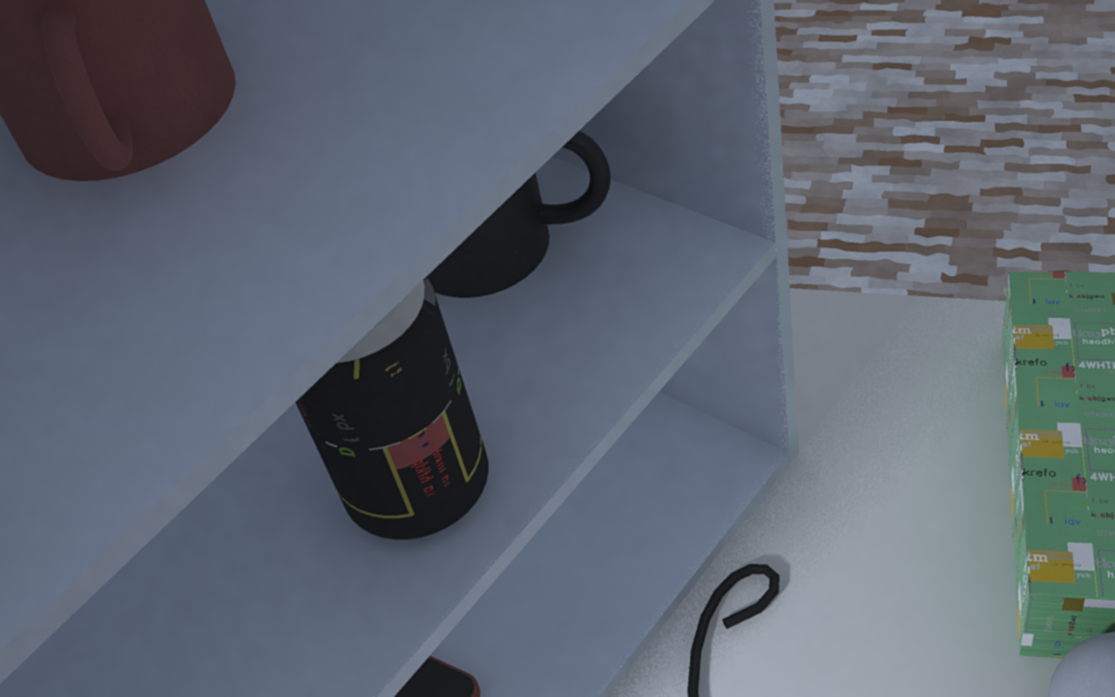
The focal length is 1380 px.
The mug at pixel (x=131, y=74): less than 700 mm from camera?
yes
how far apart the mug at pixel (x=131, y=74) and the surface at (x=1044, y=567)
457 mm
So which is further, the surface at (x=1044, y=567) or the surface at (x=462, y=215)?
the surface at (x=1044, y=567)
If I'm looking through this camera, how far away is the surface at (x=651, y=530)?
755 mm
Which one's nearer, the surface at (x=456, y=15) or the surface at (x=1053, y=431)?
the surface at (x=456, y=15)
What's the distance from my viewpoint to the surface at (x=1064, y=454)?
688 mm
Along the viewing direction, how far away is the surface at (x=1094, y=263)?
2080 mm
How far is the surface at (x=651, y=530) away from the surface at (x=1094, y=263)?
1543 mm
